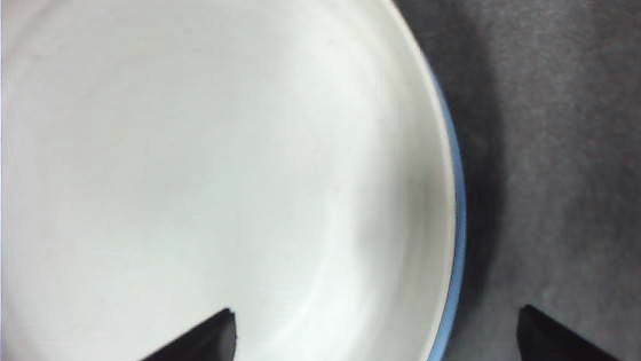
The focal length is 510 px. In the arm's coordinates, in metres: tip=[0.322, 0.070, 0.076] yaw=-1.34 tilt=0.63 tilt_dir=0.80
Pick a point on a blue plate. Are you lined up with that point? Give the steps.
Blue plate: at (457, 225)
Spot straight below the gripper: (417, 315)
Gap right in the picture ≈ 0.012 m
Gap up in the picture ≈ 0.027 m
Picture right, in the arm's axes = (cos(yaw), sin(yaw)) = (cos(-1.34), sin(-1.34)) = (0.229, -0.973)
Picture up, in the arm's axes = (-sin(yaw), cos(yaw)) = (0.973, 0.229)
Move = gap right × picture right + gap up × picture up = 0.012 × (0.229, -0.973) + 0.027 × (0.973, 0.229) = (0.029, -0.005) m
Target = tip + move = (0.322, 0.070) + (0.029, -0.005) = (0.351, 0.065) m
Length of the move = √(0.029² + (-0.005)²) = 0.029 m
Lined up (within 0.02 m)? 0.029 ≥ 0.02, so no
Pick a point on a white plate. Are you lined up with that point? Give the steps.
White plate: at (207, 180)
Spot straight below the gripper: (417, 315)
Gap right in the picture ≈ -0.085 m
Gap up in the picture ≈ 0.047 m
Picture right, in the arm's axes = (cos(yaw), sin(yaw)) = (cos(-1.34), sin(-1.34)) = (0.229, -0.973)
Picture up, in the arm's axes = (-sin(yaw), cos(yaw)) = (0.973, 0.229)
Move = gap right × picture right + gap up × picture up = -0.085 × (0.229, -0.973) + 0.047 × (0.973, 0.229) = (0.026, 0.093) m
Target = tip + move = (0.322, 0.070) + (0.026, 0.093) = (0.348, 0.163) m
Length of the move = √(0.026² + 0.093²) = 0.097 m
Lined up (within 0.02 m)? 0.097 ≥ 0.02, so no
